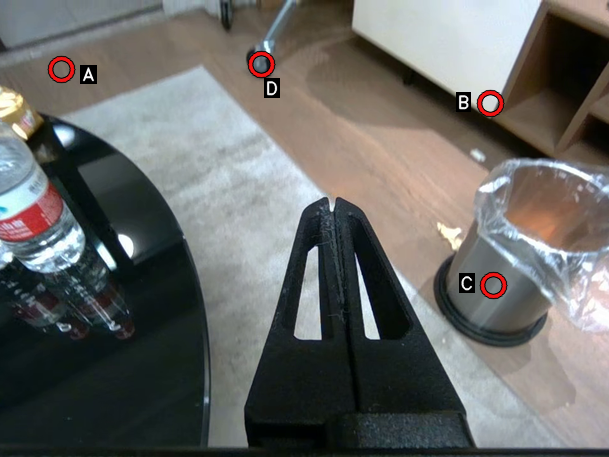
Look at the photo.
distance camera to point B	43.4 in
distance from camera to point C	29.2 in
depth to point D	54.9 in
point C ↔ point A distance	61.9 in
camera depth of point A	58.0 in
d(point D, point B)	28.8 in
